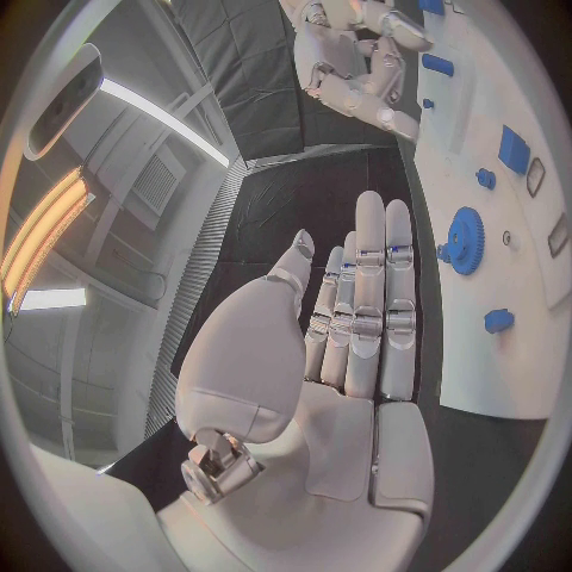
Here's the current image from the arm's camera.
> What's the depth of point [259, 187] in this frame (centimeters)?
It's roughly 124.1 cm from the lens.
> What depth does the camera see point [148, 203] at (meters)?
It's roughly 1.406 m from the lens.
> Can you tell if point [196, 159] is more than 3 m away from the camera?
No
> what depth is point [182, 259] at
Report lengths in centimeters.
I'd estimate 150.3 cm.
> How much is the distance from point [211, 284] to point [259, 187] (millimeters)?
approx 730 mm
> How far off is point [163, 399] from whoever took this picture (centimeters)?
I'd estimate 101.4 cm.
